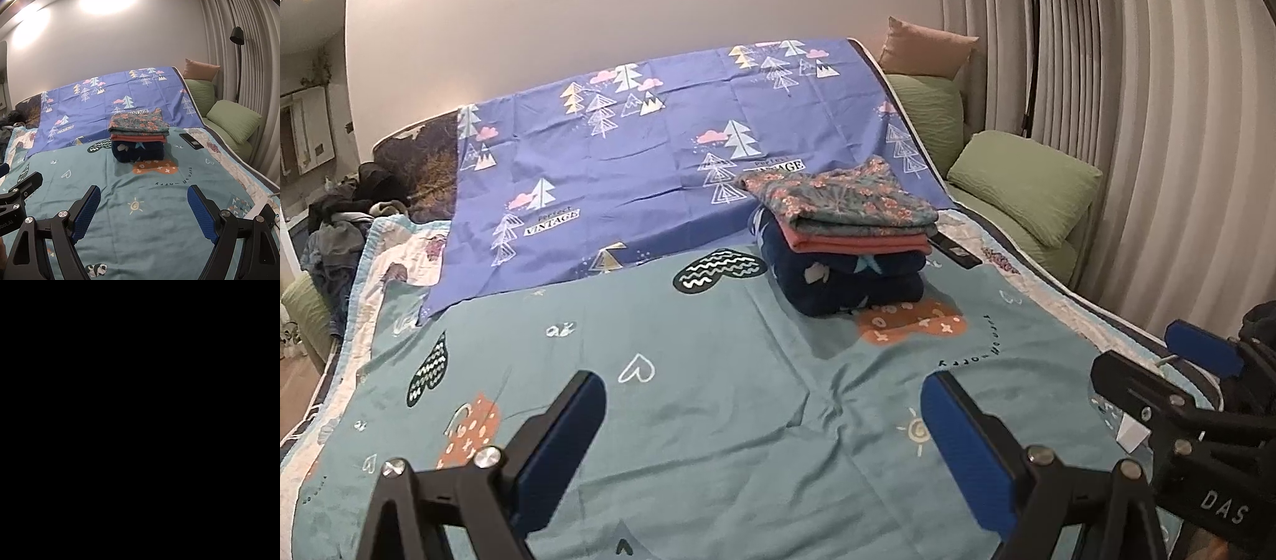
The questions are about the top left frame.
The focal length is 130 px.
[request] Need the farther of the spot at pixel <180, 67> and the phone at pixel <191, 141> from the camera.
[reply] the spot at pixel <180, 67>
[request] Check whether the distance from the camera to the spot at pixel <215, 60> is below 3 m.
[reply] yes
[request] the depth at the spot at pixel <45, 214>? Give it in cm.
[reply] ~26.9 cm
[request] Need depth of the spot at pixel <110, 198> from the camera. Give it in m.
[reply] ~0.331 m
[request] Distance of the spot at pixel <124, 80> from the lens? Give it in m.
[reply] ~1.229 m
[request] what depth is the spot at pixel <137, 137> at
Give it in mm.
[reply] ~461 mm
